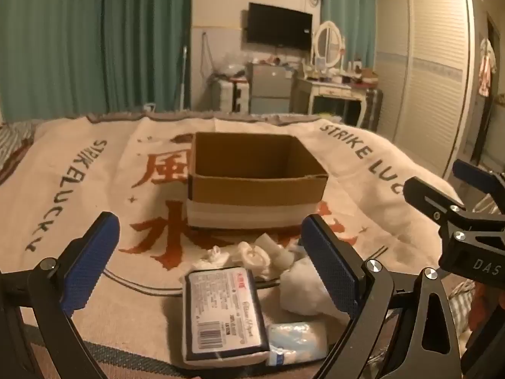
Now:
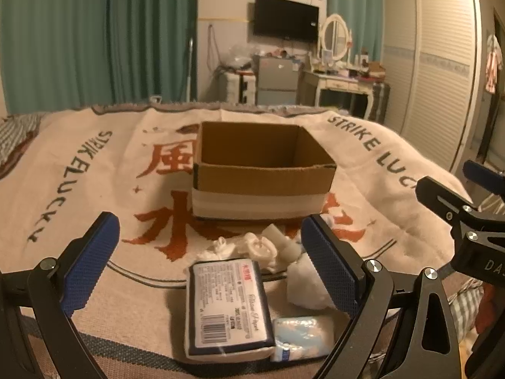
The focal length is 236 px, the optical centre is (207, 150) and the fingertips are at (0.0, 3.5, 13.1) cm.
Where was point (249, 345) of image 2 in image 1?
[244, 350]
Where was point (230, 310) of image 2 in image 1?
[225, 316]
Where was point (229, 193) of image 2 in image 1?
[223, 203]
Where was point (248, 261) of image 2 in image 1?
[242, 270]
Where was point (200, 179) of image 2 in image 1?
[194, 190]
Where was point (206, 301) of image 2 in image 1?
[202, 308]
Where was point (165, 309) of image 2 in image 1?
[162, 317]
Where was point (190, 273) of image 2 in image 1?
[186, 281]
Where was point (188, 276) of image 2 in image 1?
[184, 284]
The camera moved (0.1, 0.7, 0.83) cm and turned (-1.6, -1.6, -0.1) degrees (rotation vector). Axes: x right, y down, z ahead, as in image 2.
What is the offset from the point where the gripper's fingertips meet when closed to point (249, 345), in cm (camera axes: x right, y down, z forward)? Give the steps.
In image 1: (244, 350)
Lens distortion: too large to triangulate
Estimated depth: about 14.9 cm
Right of the camera: about 3.6 cm
Down from the camera: about 16.9 cm
Offset = (right, down, depth) - fingertips = (3.6, 16.9, 14.9) - (0.0, 3.5, 13.1) = (3.6, 13.4, 1.8) cm
Between the fingers? no
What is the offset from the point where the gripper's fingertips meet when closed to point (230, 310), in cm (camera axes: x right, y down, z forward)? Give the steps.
In image 1: (225, 316)
Lens distortion: too large to triangulate
Estimated depth: about 18.2 cm
Right of the camera: about 2.1 cm
Down from the camera: about 14.9 cm
Offset = (right, down, depth) - fingertips = (2.1, 14.9, 18.2) - (0.0, 3.5, 13.1) = (2.1, 11.4, 5.1) cm
Between the fingers? no
